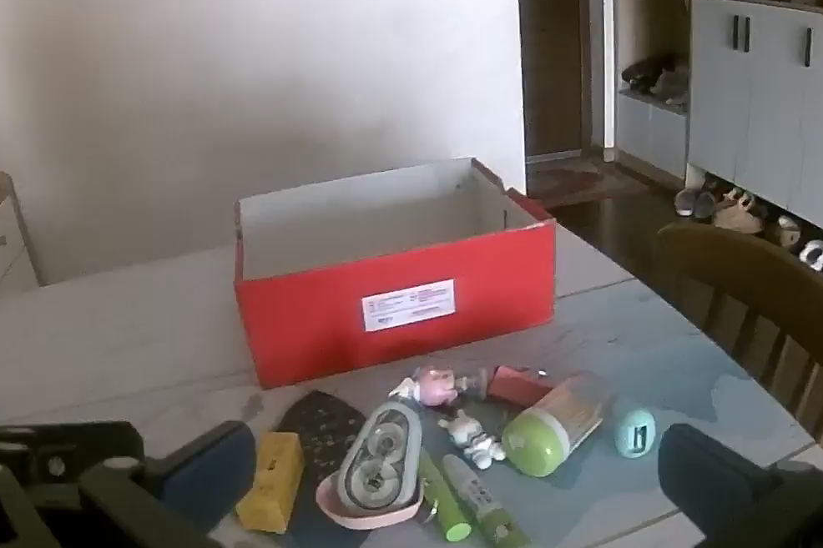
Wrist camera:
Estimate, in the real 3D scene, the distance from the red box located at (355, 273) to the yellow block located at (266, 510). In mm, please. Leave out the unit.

205

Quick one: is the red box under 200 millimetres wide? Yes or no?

no

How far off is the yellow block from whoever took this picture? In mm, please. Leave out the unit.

378

